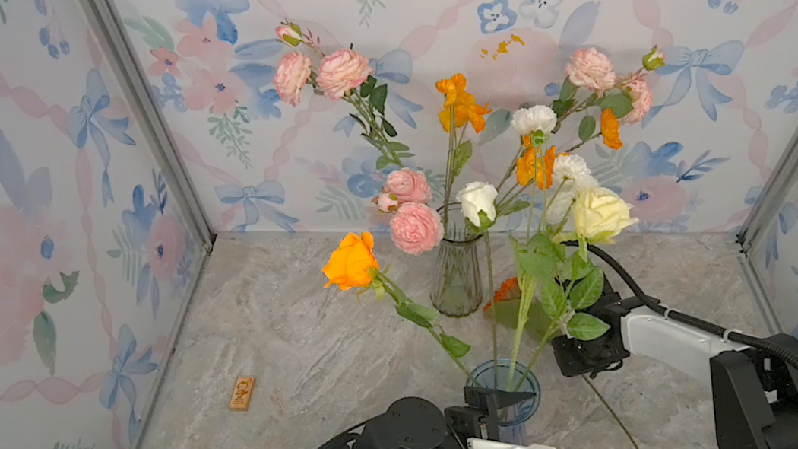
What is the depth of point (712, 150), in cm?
110.6
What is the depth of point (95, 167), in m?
0.889
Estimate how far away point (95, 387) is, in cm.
88.7
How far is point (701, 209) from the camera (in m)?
1.216
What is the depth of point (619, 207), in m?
0.633
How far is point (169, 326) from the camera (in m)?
1.144
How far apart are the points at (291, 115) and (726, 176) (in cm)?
86.4
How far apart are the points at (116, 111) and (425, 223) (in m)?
0.588
